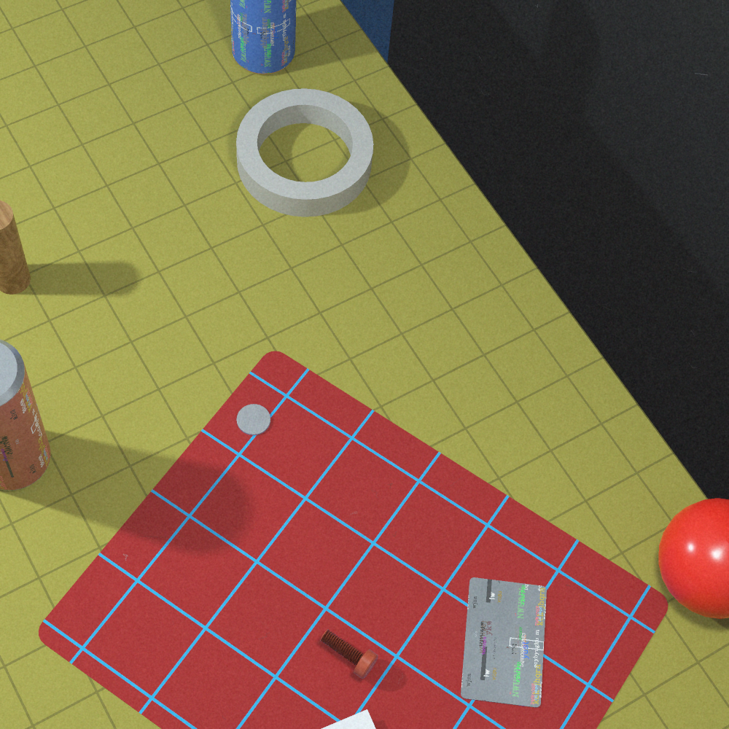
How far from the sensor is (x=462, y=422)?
1.073m

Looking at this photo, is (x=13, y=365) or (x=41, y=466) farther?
(x=41, y=466)

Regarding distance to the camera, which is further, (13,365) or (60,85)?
(60,85)

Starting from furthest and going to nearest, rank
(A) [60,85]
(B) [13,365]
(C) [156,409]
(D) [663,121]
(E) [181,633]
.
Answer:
1. (D) [663,121]
2. (A) [60,85]
3. (C) [156,409]
4. (E) [181,633]
5. (B) [13,365]

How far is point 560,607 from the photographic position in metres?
1.009

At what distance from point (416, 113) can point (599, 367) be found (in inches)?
10.65

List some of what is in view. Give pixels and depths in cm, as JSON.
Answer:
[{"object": "card", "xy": [504, 642], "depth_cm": 99.4}]

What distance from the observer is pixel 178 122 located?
3.898 feet

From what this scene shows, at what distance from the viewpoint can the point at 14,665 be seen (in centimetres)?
96.9

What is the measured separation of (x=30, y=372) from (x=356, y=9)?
1.564m

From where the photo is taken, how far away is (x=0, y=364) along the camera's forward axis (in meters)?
0.924

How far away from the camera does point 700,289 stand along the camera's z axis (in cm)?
137.2

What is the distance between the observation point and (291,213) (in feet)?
3.770

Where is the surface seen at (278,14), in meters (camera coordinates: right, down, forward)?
(-0.068, -0.277, 1.152)

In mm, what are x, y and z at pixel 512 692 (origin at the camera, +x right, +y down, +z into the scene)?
(99, 220, 978)

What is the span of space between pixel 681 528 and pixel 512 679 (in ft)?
0.501

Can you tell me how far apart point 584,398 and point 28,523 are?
16.33 inches

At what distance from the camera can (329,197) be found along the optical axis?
113.4 centimetres
